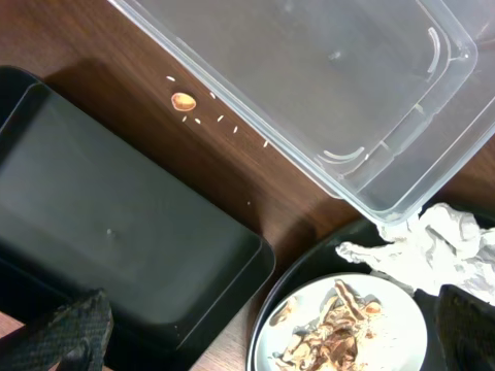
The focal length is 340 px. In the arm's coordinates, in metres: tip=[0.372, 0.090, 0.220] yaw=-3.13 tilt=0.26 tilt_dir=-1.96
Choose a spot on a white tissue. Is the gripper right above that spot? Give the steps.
White tissue: pixel (441, 253)
Going straight down, the gripper lands at: (250, 170)
Gap right in the image ~ 0.179 m
Gap up in the image ~ -0.073 m
Image right, in the arm's axes = (cos(yaw), sin(yaw)) = (cos(-3.13), sin(-3.13)) = (-1.000, -0.012)
Image up, in the arm's axes = (-sin(yaw), cos(yaw)) = (0.012, -1.000)
Move = gap right * image right + gap up * image up = 0.179 * (-1.000, -0.012) + (-0.073) * (0.012, -1.000) = (-0.180, 0.071) m
New position = tip + move = (0.372, 0.090) + (-0.180, 0.071) = (0.192, 0.161) m
Distance to move = sqrt((-0.180)**2 + 0.071**2) = 0.193 m
Lined up (within 0.02 m)? 0.193 >= 0.02, so no
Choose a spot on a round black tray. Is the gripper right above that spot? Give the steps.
Round black tray: pixel (320, 263)
Going straight down, the gripper lands at: (250, 170)
Gap right in the image ~ 0.071 m
Gap up in the image ~ -0.096 m
Image right, in the arm's axes = (cos(yaw), sin(yaw)) = (cos(-3.13), sin(-3.13)) = (-1.000, -0.012)
Image up, in the arm's axes = (-sin(yaw), cos(yaw)) = (0.012, -1.000)
Move = gap right * image right + gap up * image up = 0.071 * (-1.000, -0.012) + (-0.096) * (0.012, -1.000) = (-0.072, 0.095) m
New position = tip + move = (0.372, 0.090) + (-0.072, 0.095) = (0.300, 0.185) m
Distance to move = sqrt((-0.072)**2 + 0.095**2) = 0.119 m
Lined up (within 0.02 m)? 0.119 >= 0.02, so no
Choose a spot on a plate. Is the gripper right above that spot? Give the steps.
Plate: pixel (404, 350)
Going straight down, the gripper lands at: (250, 170)
Gap right in the image ~ 0.174 m
Gap up in the image ~ -0.206 m
Image right, in the arm's axes = (cos(yaw), sin(yaw)) = (cos(-3.13), sin(-3.13)) = (-1.000, -0.012)
Image up, in the arm's axes = (-sin(yaw), cos(yaw)) = (0.012, -1.000)
Move = gap right * image right + gap up * image up = 0.174 * (-1.000, -0.012) + (-0.206) * (0.012, -1.000) = (-0.176, 0.204) m
New position = tip + move = (0.372, 0.090) + (-0.176, 0.204) = (0.196, 0.294) m
Distance to move = sqrt((-0.176)**2 + 0.204**2) = 0.269 m
Lined up (within 0.02 m)? 0.269 >= 0.02, so no
